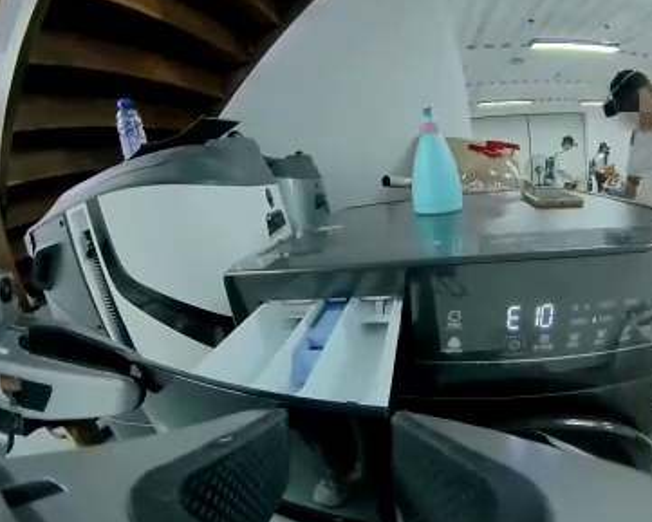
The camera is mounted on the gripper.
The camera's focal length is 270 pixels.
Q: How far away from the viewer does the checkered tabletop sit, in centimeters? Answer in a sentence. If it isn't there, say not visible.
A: not visible
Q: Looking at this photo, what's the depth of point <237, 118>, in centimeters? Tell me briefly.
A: 164.9 centimetres.
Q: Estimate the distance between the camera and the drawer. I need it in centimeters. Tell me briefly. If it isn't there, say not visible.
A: Around 19.5 centimetres.
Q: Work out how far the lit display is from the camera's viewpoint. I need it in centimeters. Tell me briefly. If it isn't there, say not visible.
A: Roughly 18.4 centimetres.
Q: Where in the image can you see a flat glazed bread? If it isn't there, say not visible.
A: not visible
